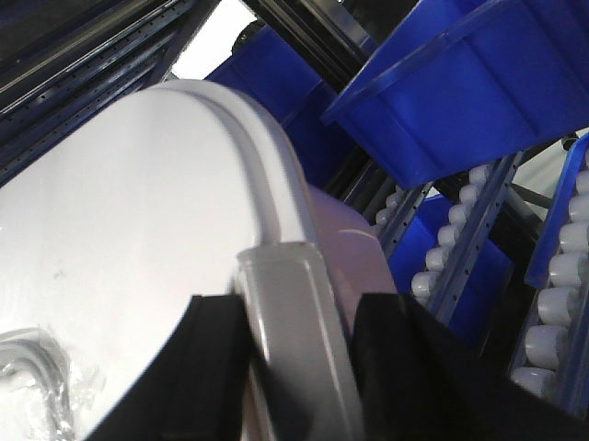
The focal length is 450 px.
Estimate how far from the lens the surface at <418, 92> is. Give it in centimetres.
53cm
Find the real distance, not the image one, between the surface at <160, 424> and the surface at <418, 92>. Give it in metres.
0.52m
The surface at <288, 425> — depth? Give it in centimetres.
9cm
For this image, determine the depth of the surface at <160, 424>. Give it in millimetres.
70mm
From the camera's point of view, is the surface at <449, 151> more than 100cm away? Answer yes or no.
no
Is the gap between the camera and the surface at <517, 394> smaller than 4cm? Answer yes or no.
no
